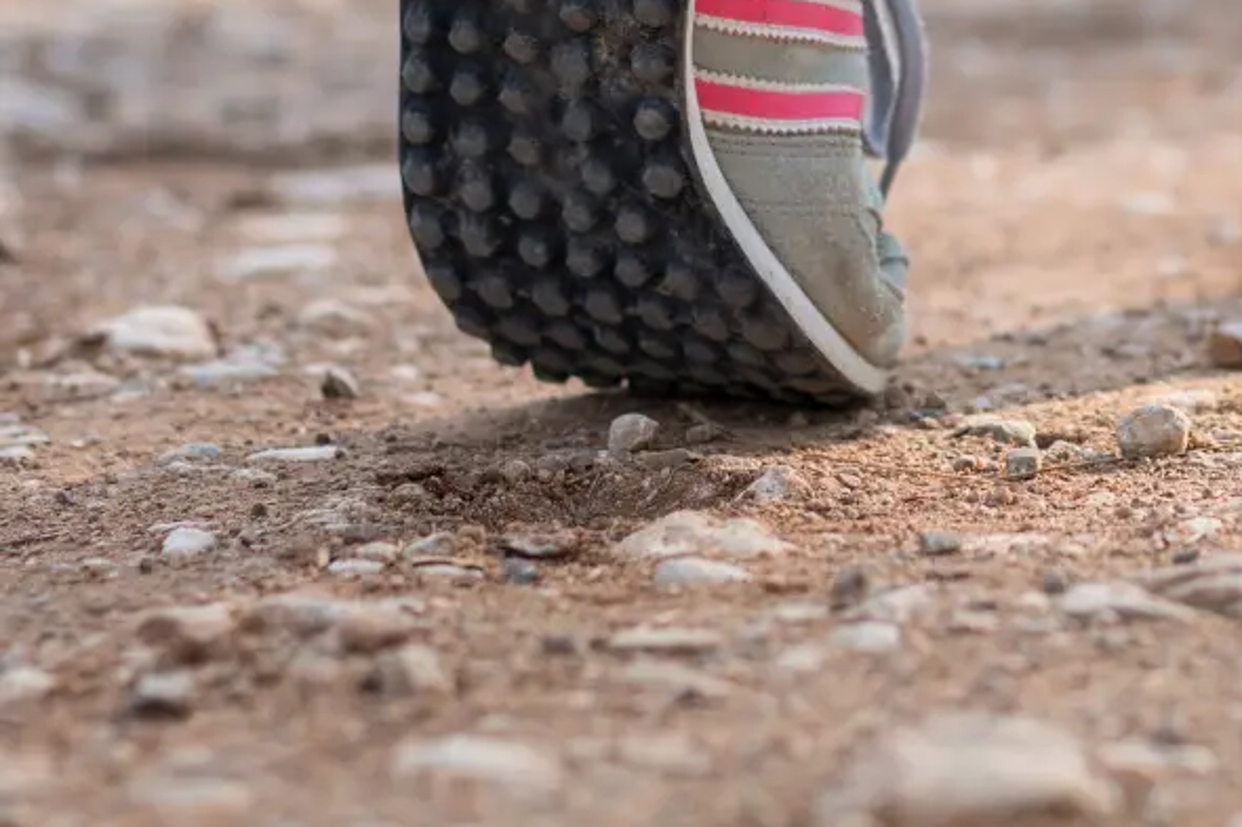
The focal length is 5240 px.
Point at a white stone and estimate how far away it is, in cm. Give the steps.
Position in the image: (975, 773)
Opposite edges: (847, 779), (1095, 771)
Apparent size = √((1095 − 847)² + (779 − 771)²) = 248 px
Real size ≈ 5.3 cm
Distance = focal length × real size ÷ apparent size = 5240 × 5.3 ÷ 248 = 112.0 cm
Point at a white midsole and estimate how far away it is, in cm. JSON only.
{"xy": [697, 137], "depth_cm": 137.8}
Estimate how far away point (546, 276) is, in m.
1.392
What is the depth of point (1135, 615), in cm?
123.9
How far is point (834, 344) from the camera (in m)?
1.421
